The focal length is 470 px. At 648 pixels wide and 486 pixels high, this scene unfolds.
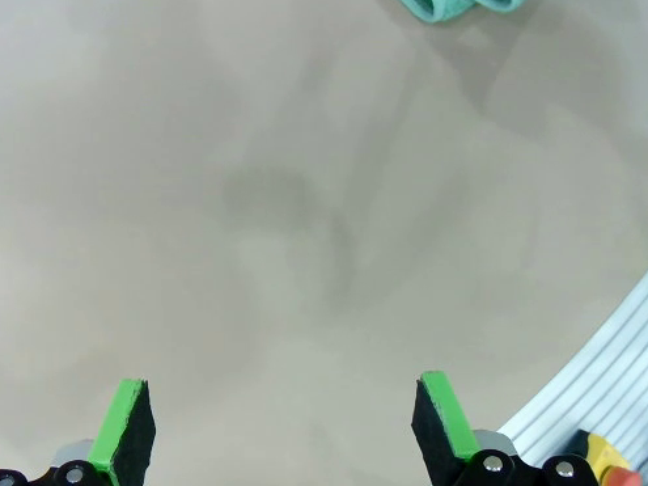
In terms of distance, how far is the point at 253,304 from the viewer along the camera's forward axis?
28.3 cm

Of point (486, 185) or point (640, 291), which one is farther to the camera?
point (640, 291)

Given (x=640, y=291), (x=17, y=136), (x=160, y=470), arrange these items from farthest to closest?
(x=640, y=291), (x=160, y=470), (x=17, y=136)

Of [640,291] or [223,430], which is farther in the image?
[640,291]

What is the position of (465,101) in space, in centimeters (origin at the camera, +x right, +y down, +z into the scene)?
(9.4, -9.3, 29.5)

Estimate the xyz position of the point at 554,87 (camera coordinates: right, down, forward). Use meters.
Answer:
(0.169, -0.113, 0.306)

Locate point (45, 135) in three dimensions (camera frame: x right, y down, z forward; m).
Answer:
(-0.171, -0.068, 0.253)

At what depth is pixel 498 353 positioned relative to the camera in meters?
0.315

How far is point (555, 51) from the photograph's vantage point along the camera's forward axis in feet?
1.000

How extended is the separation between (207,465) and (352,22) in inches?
11.95

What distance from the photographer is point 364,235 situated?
291 mm

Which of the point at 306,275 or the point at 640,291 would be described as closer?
the point at 306,275

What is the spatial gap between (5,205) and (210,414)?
0.189 m

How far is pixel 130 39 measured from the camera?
0.257m

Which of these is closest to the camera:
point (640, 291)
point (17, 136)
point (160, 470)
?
point (17, 136)

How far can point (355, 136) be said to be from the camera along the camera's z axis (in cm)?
28.5

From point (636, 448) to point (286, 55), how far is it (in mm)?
668

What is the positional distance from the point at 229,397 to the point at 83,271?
121 mm

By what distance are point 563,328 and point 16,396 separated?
394 millimetres

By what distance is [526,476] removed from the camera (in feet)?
0.316

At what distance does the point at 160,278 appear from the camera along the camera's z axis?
27.2cm

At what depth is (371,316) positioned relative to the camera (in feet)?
0.972

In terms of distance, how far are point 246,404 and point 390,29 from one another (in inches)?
10.11
